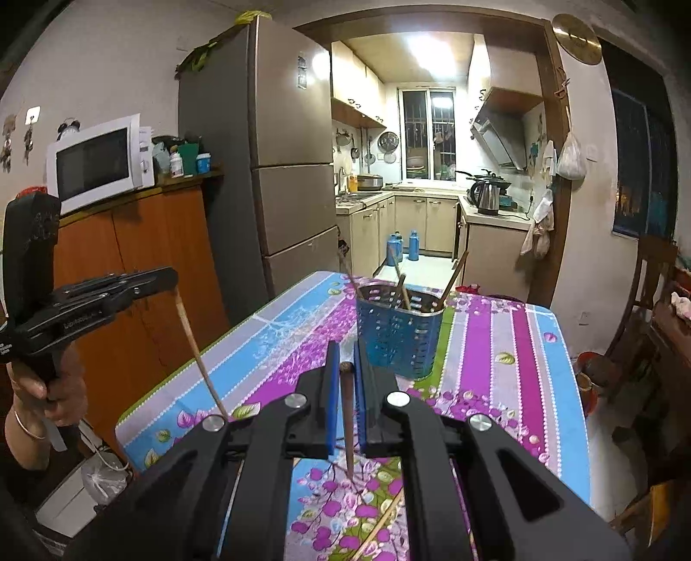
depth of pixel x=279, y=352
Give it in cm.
About 53 centimeters.
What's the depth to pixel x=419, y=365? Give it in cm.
About 43 centimeters.
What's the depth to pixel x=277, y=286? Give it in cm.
About 108 centimeters.
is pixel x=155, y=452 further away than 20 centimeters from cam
Yes.
